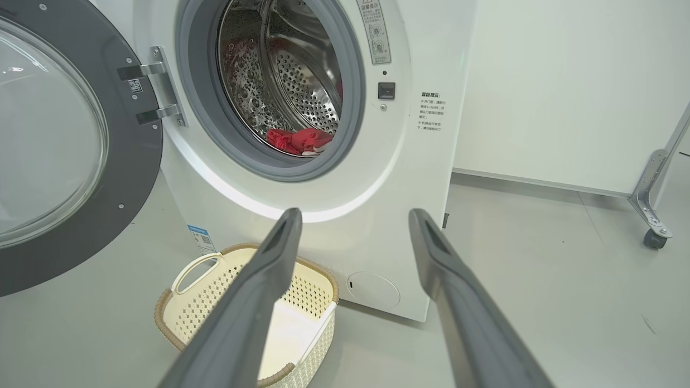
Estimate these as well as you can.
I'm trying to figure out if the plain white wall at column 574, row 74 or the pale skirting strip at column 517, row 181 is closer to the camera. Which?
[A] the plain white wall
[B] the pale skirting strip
[A]

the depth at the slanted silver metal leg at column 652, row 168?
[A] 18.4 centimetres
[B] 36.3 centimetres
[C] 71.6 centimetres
[C]

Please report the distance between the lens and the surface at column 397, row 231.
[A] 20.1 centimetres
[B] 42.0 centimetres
[B]

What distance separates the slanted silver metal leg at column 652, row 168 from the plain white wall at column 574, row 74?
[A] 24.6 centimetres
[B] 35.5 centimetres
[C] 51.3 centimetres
[B]

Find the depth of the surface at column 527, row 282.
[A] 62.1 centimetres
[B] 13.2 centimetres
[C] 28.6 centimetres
[A]

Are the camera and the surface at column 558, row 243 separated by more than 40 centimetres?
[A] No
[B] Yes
[B]

